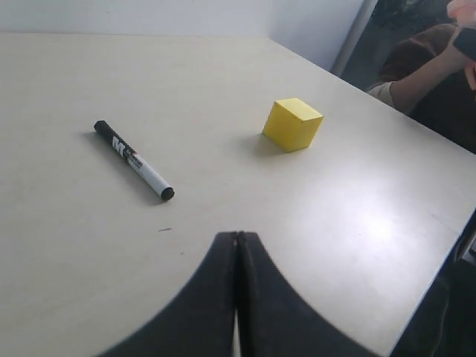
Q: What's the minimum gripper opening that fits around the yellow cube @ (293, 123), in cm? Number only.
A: 8.1
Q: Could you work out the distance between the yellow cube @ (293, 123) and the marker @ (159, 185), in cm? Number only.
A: 24.3
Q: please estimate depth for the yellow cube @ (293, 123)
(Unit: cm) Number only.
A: 54.9
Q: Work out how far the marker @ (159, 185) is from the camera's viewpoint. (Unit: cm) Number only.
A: 39.6
